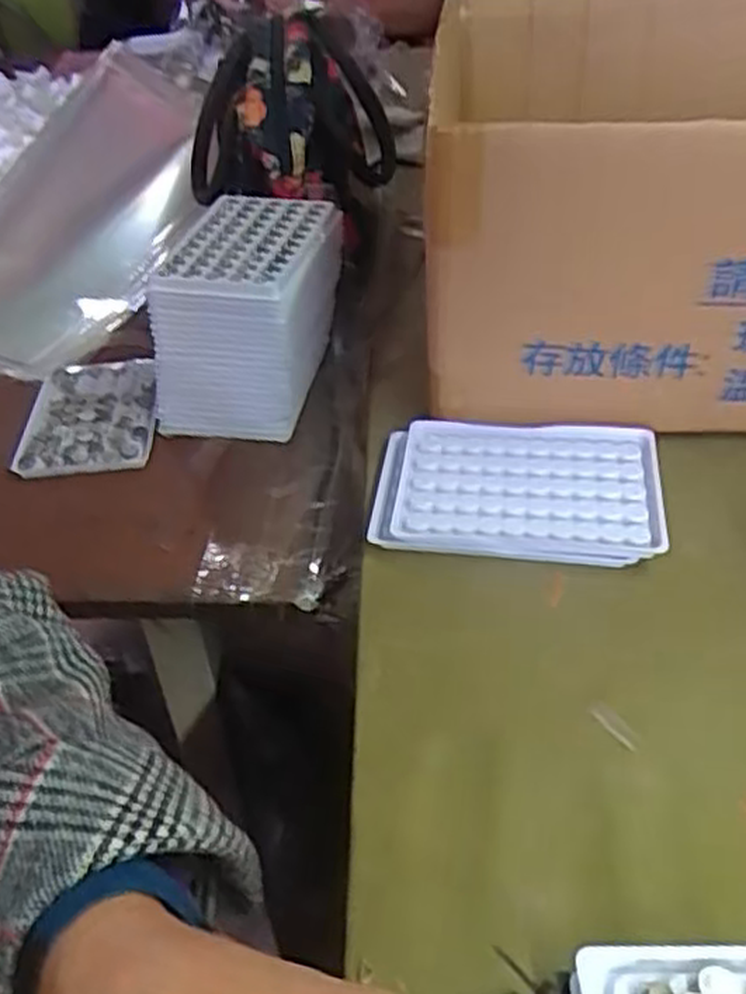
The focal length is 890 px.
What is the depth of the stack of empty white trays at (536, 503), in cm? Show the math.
Opposite edges: (375, 488), (663, 499)
Real size ≈ 15.0 cm
Size in the image = √((663 − 375)² + (499 − 488)²) = 288 px
Depth = focal length × real size ÷ size in the image = 890 × 15.0 ÷ 288 = 46.4 cm
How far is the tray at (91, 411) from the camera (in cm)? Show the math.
Opposite edges: (21, 434), (155, 433)
Real size ≈ 9.5 cm
Size in the image = √((155 − 21)² + (434 − 433)²) = 134 px
Depth = focal length × real size ÷ size in the image = 890 × 9.5 ÷ 134 = 63.1 cm
